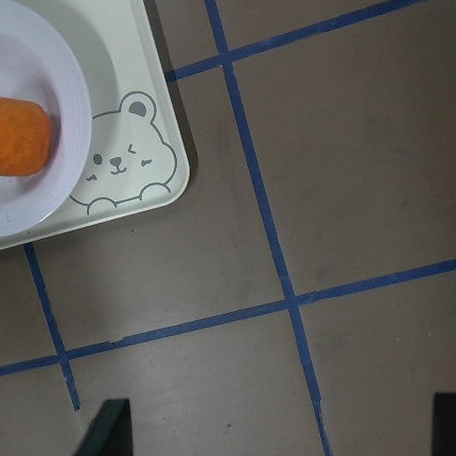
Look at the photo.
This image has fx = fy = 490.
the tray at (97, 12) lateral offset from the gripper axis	left: 0.148 meters
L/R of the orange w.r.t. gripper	left
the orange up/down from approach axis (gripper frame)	up: 0.118 meters
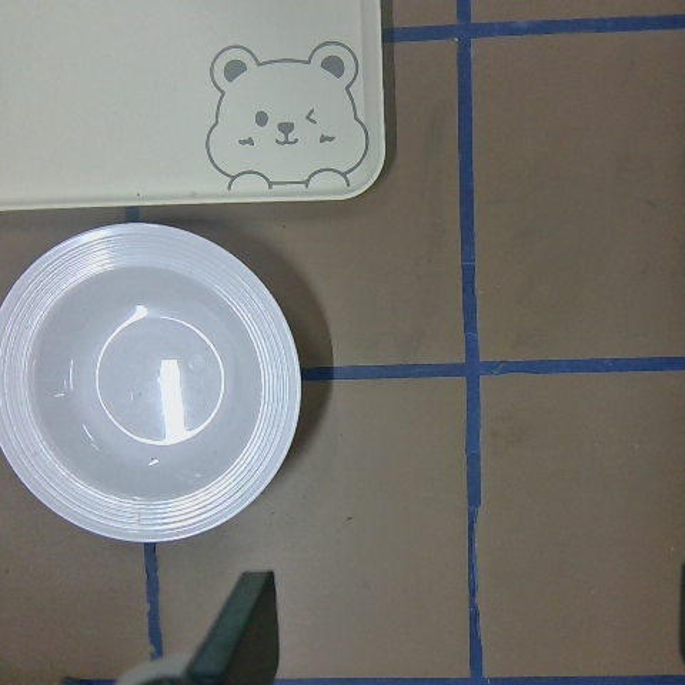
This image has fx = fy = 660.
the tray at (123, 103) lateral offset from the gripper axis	left: 0.229 meters
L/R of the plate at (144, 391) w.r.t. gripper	left
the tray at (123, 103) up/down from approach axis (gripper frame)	up: 0.199 meters
